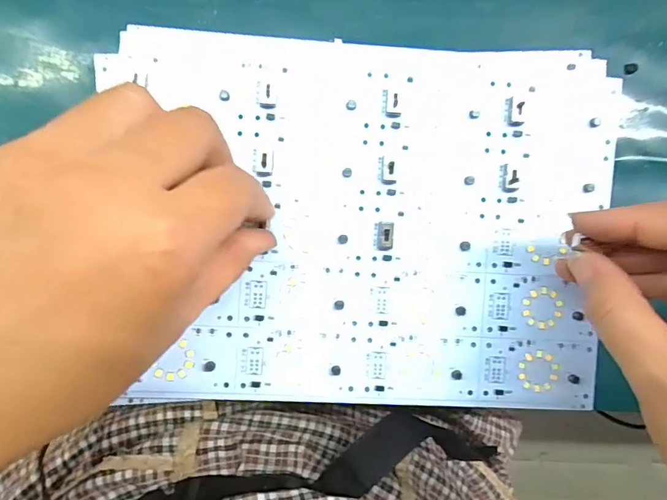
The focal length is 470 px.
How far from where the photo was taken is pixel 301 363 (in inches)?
8.97

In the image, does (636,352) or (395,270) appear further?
(395,270)

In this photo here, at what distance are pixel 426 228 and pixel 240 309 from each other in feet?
0.33

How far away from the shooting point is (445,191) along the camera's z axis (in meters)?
0.23

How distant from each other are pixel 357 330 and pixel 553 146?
13.2cm

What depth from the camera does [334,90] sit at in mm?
224

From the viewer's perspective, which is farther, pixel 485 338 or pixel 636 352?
pixel 485 338

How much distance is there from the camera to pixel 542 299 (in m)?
0.23

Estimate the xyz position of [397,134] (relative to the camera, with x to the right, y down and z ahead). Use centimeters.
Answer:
(3.1, -5.6, 22.7)

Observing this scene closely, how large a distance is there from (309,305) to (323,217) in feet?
0.14

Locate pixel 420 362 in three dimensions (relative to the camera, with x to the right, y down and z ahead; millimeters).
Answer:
(43, 56, 232)

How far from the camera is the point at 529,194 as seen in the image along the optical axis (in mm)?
231

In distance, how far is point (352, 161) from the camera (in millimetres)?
226

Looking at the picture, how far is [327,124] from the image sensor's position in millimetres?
225

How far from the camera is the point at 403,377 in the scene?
0.759 ft

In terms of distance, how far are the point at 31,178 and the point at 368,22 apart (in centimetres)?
23.8

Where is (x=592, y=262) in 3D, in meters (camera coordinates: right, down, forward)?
(0.105, 0.005, 0.190)

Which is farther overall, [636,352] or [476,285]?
[476,285]

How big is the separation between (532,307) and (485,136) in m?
0.09

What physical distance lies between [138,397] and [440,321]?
0.15 m

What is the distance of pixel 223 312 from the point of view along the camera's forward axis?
0.23m
